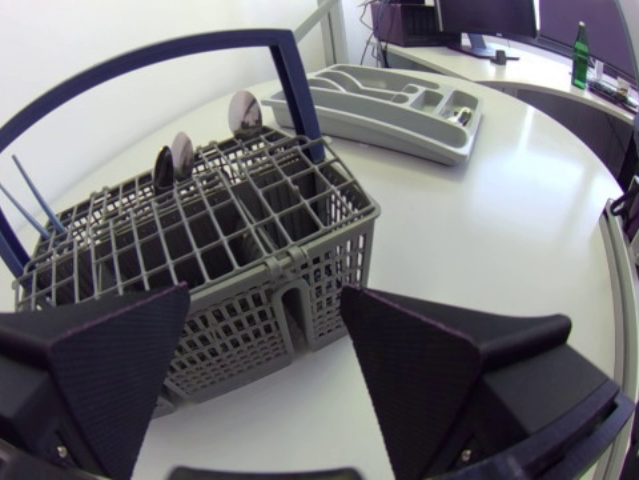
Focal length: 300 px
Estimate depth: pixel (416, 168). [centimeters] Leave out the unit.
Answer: 39.4
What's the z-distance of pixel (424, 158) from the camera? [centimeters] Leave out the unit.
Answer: 40.4
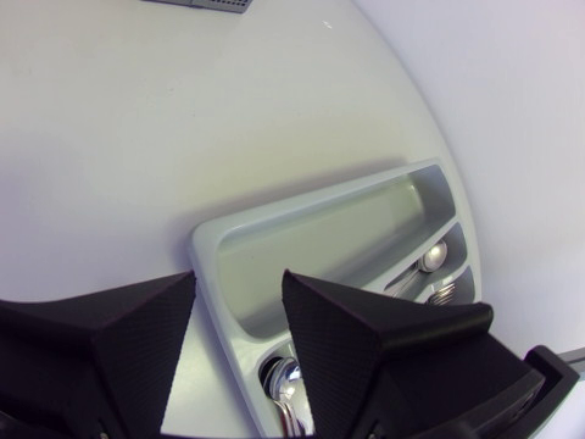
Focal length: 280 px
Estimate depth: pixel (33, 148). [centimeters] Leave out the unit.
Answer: 12.6
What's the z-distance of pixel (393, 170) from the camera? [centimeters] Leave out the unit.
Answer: 26.7
